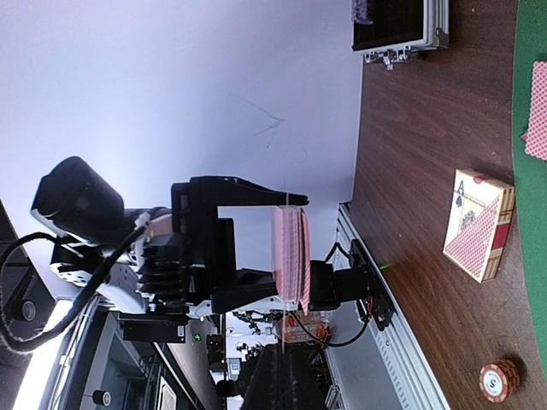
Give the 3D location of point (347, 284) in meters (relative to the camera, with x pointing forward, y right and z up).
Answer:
(0.503, 0.126, -0.147)

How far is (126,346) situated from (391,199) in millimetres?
4589

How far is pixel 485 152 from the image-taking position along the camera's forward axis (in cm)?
22.0

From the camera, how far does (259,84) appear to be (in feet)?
1.73

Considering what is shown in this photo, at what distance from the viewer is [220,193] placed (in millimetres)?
213

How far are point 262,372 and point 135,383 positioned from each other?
16.242 ft

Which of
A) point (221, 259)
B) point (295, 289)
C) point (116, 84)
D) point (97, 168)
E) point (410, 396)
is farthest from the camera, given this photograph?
point (97, 168)

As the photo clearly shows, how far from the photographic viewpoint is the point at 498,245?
0.660ft

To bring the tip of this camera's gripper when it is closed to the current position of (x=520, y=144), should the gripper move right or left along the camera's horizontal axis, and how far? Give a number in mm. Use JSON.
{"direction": "right", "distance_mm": 194}

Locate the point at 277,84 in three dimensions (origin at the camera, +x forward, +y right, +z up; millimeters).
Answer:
(530, -1, 228)

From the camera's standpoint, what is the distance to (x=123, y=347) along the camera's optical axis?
139.94 inches

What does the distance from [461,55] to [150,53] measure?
514 millimetres

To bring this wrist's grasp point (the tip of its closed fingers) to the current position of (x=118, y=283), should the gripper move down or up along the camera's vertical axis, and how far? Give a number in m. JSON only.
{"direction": "down", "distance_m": 0.051}

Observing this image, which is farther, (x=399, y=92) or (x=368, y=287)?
(x=368, y=287)

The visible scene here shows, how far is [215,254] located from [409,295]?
11.81 inches

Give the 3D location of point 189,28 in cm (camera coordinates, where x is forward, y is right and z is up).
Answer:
(45.7, -16.5, 32.5)

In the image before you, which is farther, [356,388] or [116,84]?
[356,388]

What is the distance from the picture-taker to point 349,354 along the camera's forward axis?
0.65m

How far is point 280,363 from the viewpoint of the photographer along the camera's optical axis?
7.8 centimetres

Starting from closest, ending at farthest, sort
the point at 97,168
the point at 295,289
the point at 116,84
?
the point at 295,289 → the point at 116,84 → the point at 97,168

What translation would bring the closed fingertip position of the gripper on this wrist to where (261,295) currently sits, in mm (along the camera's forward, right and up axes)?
(127, -14, -18)

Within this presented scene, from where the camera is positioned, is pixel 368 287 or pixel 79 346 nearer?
pixel 368 287

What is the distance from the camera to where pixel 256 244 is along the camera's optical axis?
71.0 cm

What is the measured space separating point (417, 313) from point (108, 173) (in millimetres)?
671

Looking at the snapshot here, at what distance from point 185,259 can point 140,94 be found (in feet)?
1.59

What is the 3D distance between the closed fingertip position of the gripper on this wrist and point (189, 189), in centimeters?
15.3

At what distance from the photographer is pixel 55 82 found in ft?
1.51
